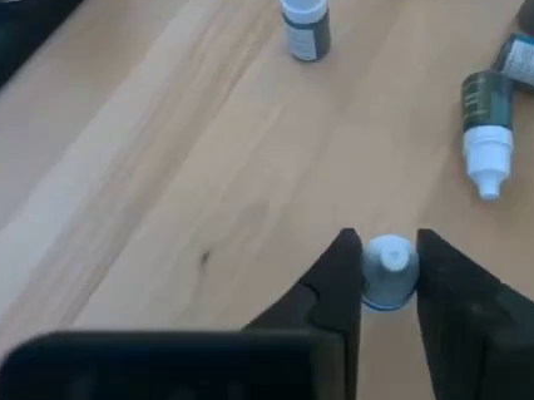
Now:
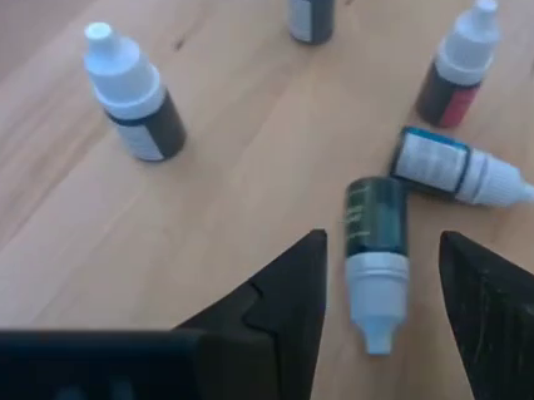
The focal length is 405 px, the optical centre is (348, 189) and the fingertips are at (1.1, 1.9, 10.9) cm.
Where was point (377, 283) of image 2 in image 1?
[489, 147]
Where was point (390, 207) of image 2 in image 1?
[500, 94]
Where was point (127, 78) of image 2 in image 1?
out of view
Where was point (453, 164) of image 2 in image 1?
out of view
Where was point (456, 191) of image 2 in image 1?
out of view
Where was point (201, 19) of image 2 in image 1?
out of view
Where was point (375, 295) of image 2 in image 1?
[487, 155]
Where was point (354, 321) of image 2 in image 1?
[469, 175]
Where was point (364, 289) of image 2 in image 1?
[478, 151]
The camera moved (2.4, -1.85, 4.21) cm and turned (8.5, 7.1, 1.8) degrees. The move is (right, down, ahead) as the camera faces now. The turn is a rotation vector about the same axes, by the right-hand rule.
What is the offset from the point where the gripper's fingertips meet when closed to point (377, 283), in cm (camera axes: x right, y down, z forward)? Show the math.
In image 1: (489, 147)
Lens distortion: small
With the camera's turn undone = (489, 147) rotated by (-8.5, -7.1, -1.8) degrees = (434, 204)
Disparity in y = 204 - 283 = -79 px
Pixels from centre = 204 - 189 = 15 px
Depth = (focal length · move down - pixels from centre · move ahead) / disparity = (405 · (-1.85) - 15 · 4.21) / (-79) = (-749.25 - 63.15) / (-79) = -812.4 / (-79) = 10.3 cm
Right of the camera = (x - centre x) · depth / focal length = (377 - 348) · 10.3 / 405 = 0.7 cm
Down from the camera = (y - centre y) · depth / focal length = (283 - 189) · 10.3 / 405 = 2.4 cm
Offset = (right, down, depth) - fingertips = (0.7, 2.4, 10.3) - (1.1, 1.9, 10.9) = (-0.4, 0.5, -0.6) cm
Between the fingers? yes
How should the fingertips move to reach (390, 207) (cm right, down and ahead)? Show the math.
In image 1: (500, 94)
Lens distortion: small
With the camera's turn undone = (500, 94) rotated by (-8.5, -7.1, -1.8) degrees = (440, 154)
Disparity in y = 154 - 207 = -53 px
Pixels from centre = 154 - 189 = -35 px
Depth = (focal length · move down - pixels from centre · move ahead) / disparity = (405 · (-1.85) - (-35) · 4.21) / (-53) = (-749.25 - (-147.35)) / (-53) = -601.9 / (-53) = 11.4 cm
Right of the camera = (x - centre x) · depth / focal length = (390 - 348) · 11.4 / 405 = 1.2 cm
Down from the camera = (y - centre y) · depth / focal length = (207 - 189) · 11.4 / 405 = 0.5 cm
Offset = (right, down, depth) - fingertips = (1.2, 0.5, 11.4) - (1.1, 1.9, 10.9) = (0.1, -1.4, 0.5) cm
Between the fingers? maybe
